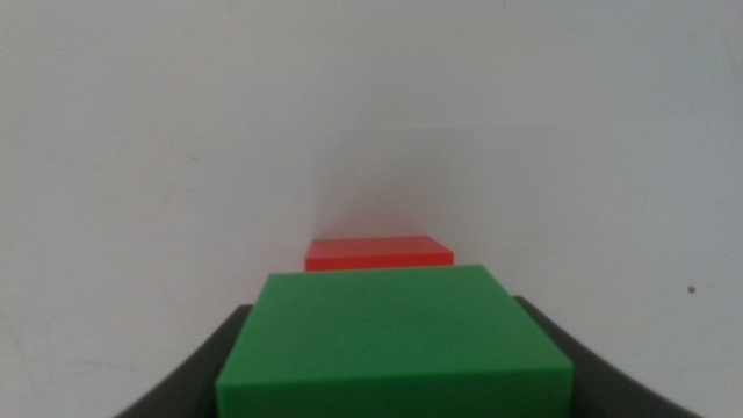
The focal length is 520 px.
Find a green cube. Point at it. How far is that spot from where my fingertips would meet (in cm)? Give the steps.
Where the fingertips would meet: pixel (393, 337), depth ≈ 11.9 cm
Green cube: pixel (406, 343), depth ≈ 10.3 cm
Ahead = object depth - fingertip depth = 10.3 - 11.9 = -1.6 cm
Right of the fingertips ≈ 0.2 cm
Down from the fingertips ≈ -0.3 cm
Total distance = sqrt(ahead^2 + right^2 + down^2) = sqrt((-1.6)^2 + 0.2^2 + (-0.3)^2) = 1.6 cm
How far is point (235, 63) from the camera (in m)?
0.21
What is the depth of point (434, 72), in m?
0.22
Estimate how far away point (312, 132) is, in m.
0.22
